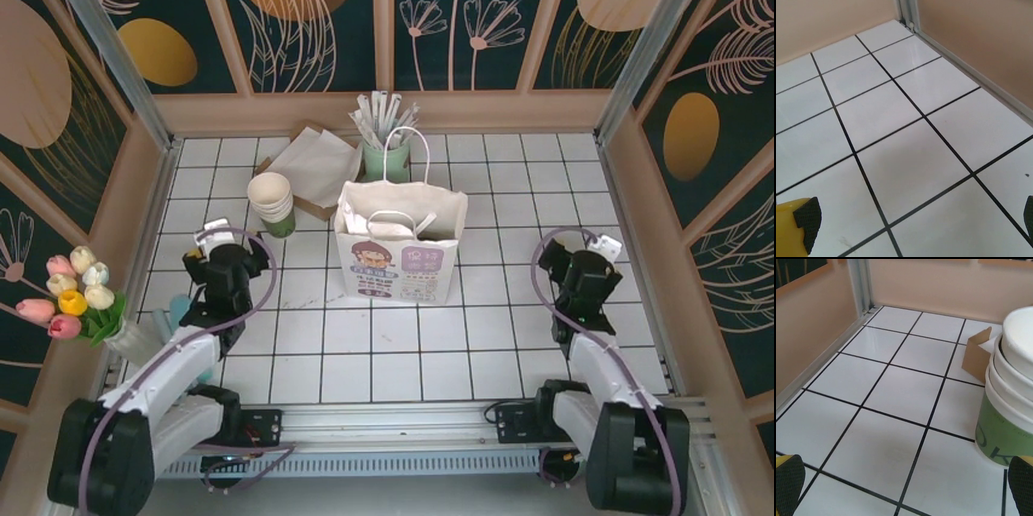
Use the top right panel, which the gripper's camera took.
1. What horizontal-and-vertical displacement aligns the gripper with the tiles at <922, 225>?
Aligning the claw with the tiles at <922, 225> in the gripper frame takes 0.3 cm right and 9.3 cm down.
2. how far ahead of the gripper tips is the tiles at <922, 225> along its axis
Depth-wise, along the approach, the tiles at <922, 225> lie in front of the fingers by 6.8 cm.
